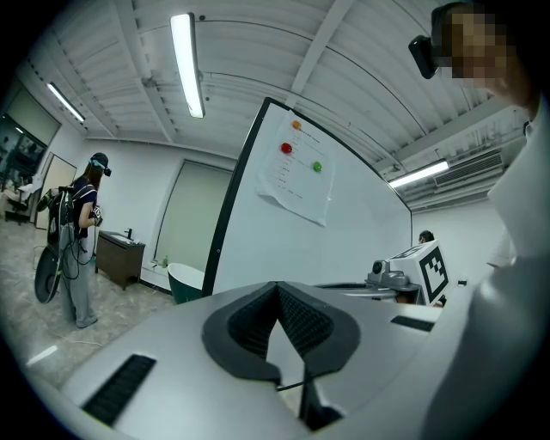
Query: How far is the point at column 302, row 229 from where the picture was taken?
Result: ~308 mm
Query: Which sits further from the lens, the point at column 258, row 255 or the point at column 278, row 142?
Result: The point at column 278, row 142
Query: Work out how much farther the point at column 199, row 155 lies from the camera than the point at column 159, row 264 does.
Result: ~467 mm
Query: What depth would a depth sensor at the camera report for the point at column 357, row 218?
Result: ~400 mm
Query: Let me know the depth of the point at column 340, row 120.
Result: ~1179 mm
